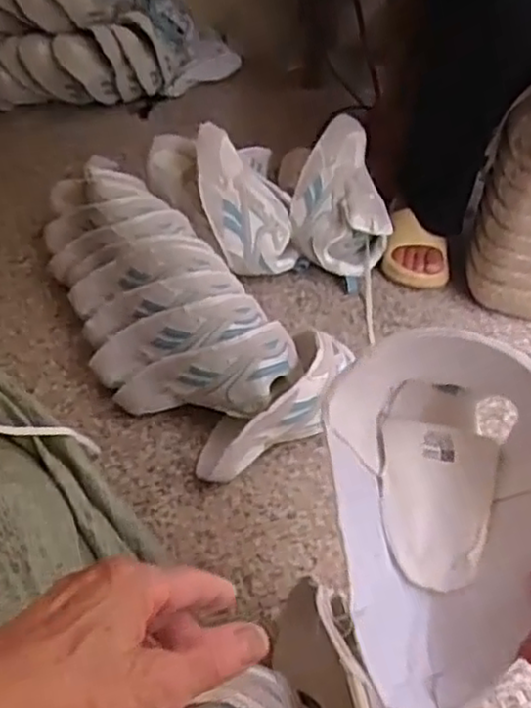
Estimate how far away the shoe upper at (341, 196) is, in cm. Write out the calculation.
Edge pixels: (319, 137), (360, 277)
Real size: about 22.2 cm
Size in pixels = sqrt((360 - 319)^2 + (277 - 137)^2) = 146 px
Focal length: about 700 px
Depth = focal length * real size / size in pixels = 700 * 22.2 / 146 = 106.4 cm
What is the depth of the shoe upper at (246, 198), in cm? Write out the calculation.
Edge pixels: (210, 121), (274, 274)
Real size: about 25.0 cm
Size in pixels = sqrt((274 - 210)^2 + (274 - 121)^2) = 166 px
Depth = focal length * real size / size in pixels = 700 * 25.0 / 166 = 105.4 cm
